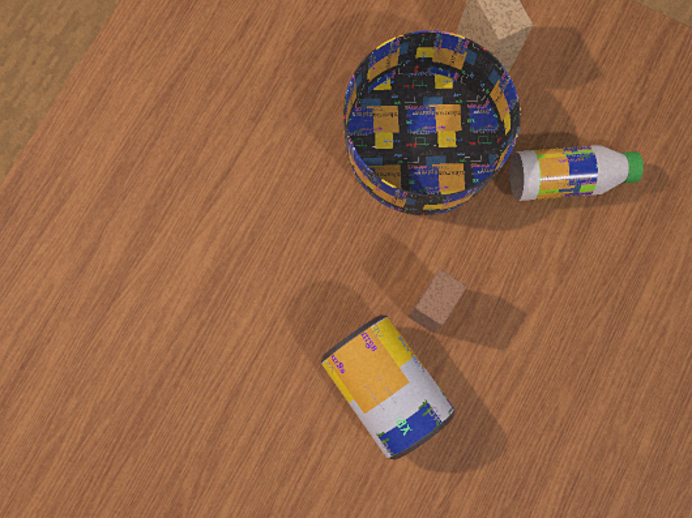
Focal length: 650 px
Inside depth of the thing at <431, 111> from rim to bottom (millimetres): 71
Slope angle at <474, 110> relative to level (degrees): 0
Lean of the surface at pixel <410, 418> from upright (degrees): 87
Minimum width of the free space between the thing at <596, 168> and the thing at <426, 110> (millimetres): 10
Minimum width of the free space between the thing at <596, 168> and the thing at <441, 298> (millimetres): 111
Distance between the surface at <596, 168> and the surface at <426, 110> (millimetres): 176
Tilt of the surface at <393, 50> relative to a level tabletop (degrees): 89
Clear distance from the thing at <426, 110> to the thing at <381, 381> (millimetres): 107
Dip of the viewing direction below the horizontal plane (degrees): 78
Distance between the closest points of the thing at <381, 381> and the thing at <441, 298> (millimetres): 20
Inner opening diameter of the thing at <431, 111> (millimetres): 157
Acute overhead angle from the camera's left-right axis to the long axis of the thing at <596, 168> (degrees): 5
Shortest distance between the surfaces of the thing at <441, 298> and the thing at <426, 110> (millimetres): 64
